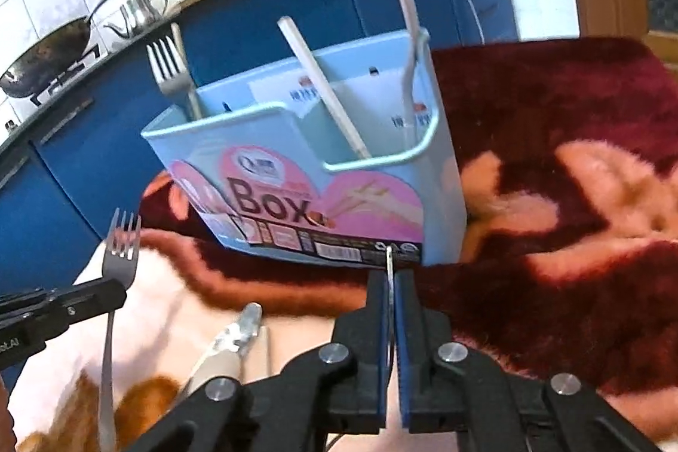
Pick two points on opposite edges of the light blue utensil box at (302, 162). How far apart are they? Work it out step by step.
True span: about 12.5 cm
Edge pixels: (279, 61), (325, 264)
Span in the image = sqrt((325 - 279)^2 + (264 - 61)^2) = 208 px
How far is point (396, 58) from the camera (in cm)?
18.1
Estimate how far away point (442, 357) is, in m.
0.076
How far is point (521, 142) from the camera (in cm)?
24.3
